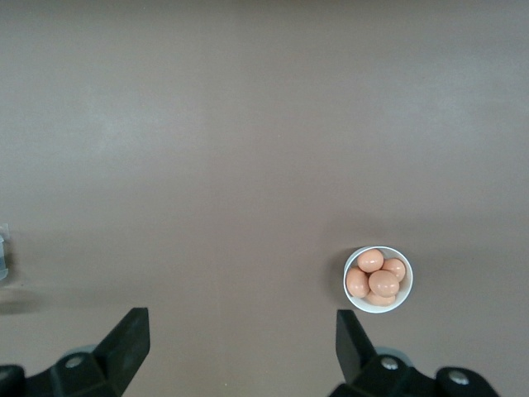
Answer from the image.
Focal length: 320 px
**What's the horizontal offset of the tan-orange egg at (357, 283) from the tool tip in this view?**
right by 16.8 centimeters

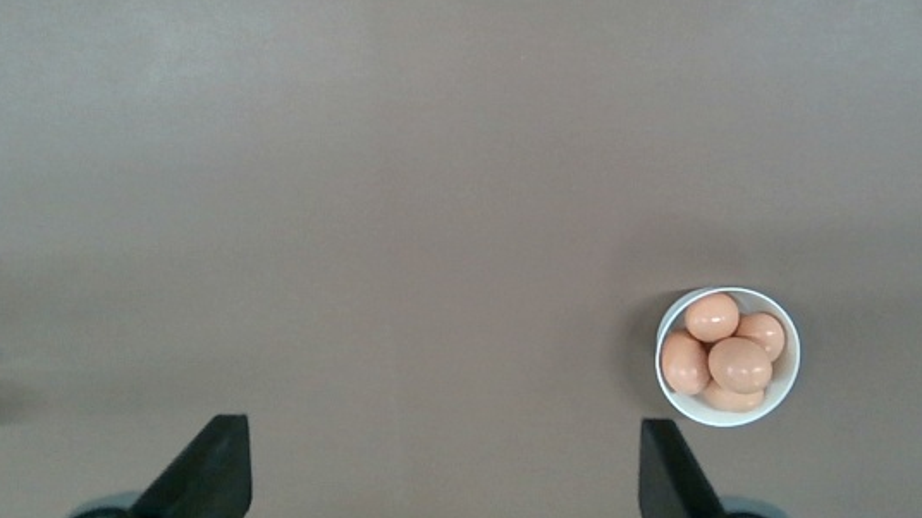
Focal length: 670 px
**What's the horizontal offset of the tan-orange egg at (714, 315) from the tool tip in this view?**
right by 19.2 centimeters

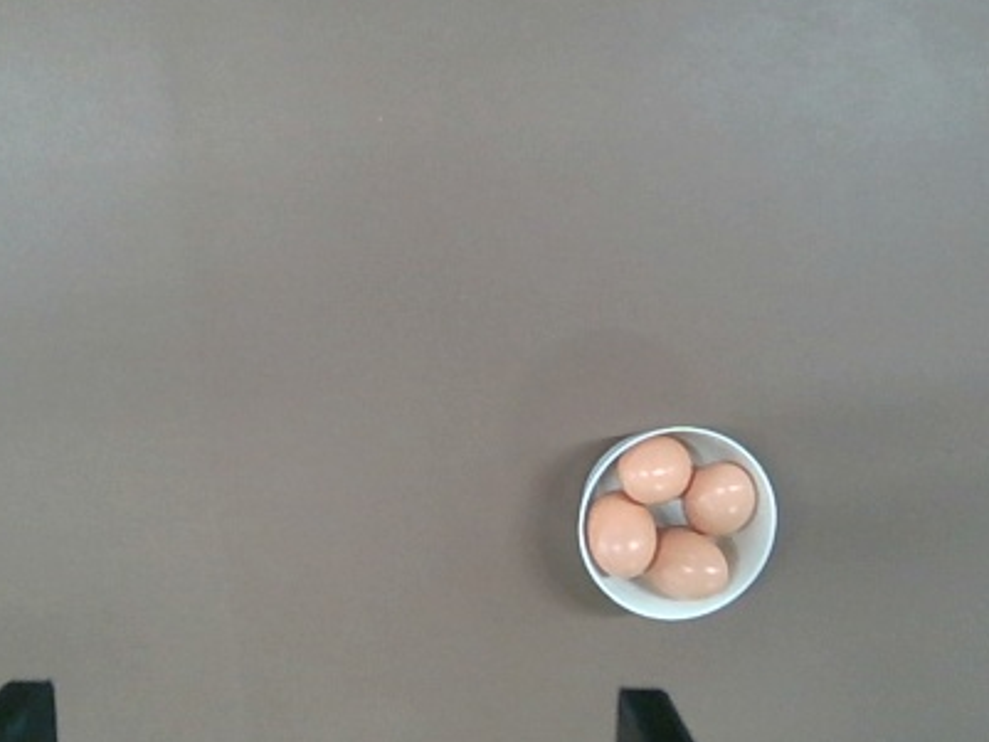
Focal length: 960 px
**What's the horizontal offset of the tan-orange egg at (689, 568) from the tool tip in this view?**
right by 17.8 centimeters

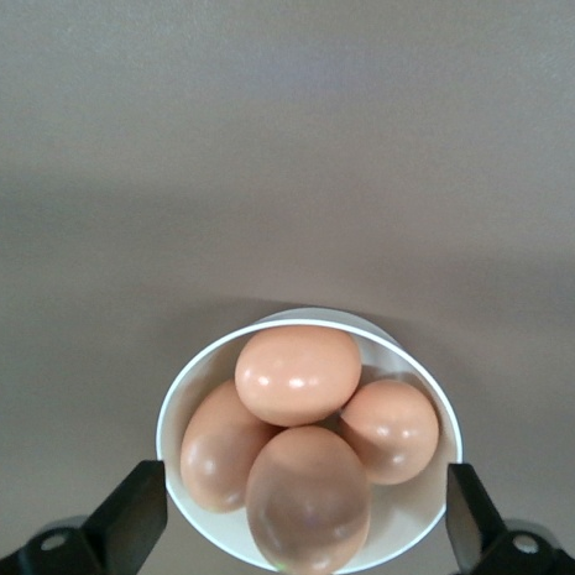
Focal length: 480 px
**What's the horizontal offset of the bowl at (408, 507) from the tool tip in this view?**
right by 3.9 centimeters

